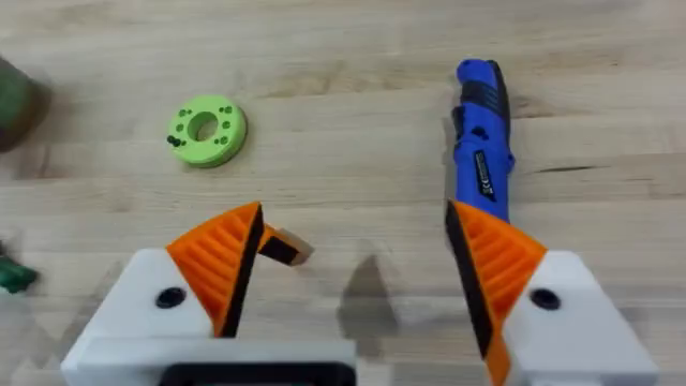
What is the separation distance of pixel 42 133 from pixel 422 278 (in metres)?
0.515

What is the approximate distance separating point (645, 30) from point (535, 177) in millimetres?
205

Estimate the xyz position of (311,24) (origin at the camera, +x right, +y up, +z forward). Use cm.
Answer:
(-4.5, 20.5, 49.3)

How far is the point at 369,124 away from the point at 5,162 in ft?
1.550

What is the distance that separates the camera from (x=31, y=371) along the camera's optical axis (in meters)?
0.411

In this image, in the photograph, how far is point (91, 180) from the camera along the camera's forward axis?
0.475 metres

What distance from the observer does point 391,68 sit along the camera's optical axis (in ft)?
1.488

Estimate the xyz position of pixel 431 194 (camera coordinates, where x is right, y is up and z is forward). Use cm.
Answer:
(8.5, -0.7, 39.9)

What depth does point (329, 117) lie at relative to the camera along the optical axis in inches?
17.60

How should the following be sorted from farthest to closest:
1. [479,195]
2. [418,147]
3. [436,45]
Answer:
[436,45]
[418,147]
[479,195]

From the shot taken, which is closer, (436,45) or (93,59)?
(436,45)

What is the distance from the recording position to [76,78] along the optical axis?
20.93 inches

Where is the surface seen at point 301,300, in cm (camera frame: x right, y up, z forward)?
(-4.5, -11.2, 38.8)

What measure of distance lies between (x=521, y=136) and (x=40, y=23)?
68.5 centimetres

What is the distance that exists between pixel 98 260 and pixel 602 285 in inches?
20.28

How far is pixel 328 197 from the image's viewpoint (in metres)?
0.417

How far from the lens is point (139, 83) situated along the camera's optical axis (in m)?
0.511

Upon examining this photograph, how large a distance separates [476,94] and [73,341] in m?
0.489

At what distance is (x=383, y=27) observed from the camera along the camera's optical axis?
47.3 cm

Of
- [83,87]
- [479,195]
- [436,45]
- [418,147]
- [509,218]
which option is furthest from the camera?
[83,87]

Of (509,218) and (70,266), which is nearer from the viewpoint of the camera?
(509,218)

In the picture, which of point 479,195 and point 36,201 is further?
point 36,201

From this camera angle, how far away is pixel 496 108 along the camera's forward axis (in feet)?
1.236
